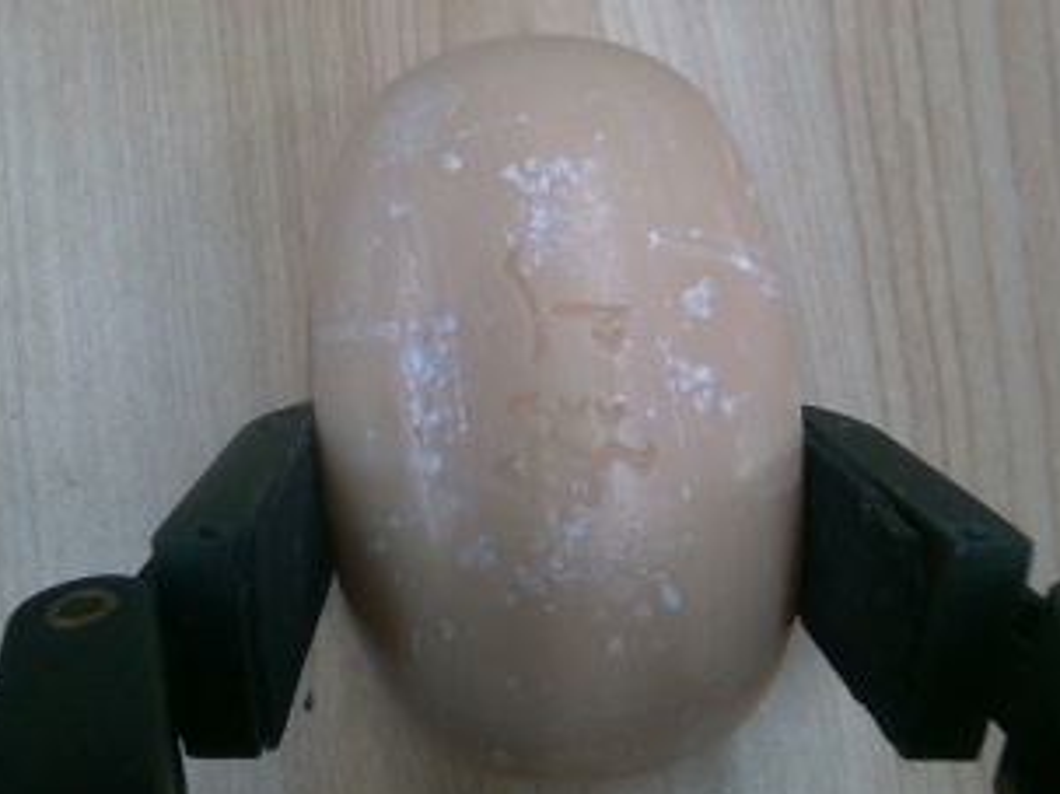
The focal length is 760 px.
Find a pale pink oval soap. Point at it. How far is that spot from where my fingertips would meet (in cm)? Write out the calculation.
Where the fingertips would meet: at (551, 477), depth ~ 11.2 cm
Pale pink oval soap: at (557, 358), depth ~ 7.1 cm
Ahead = object depth - fingertip depth = 7.1 - 11.2 = -4.1 cm
Right of the fingertips ~ -0.3 cm
Down from the fingertips ~ -1.4 cm
Total distance = sqrt(ahead**2 + right**2 + down**2) = sqrt((-4.1)**2 + (-0.3)**2 + (-1.4)**2) = 4.3 cm
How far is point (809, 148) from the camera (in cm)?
11.0
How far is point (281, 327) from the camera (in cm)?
10.9
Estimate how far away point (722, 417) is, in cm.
7.4
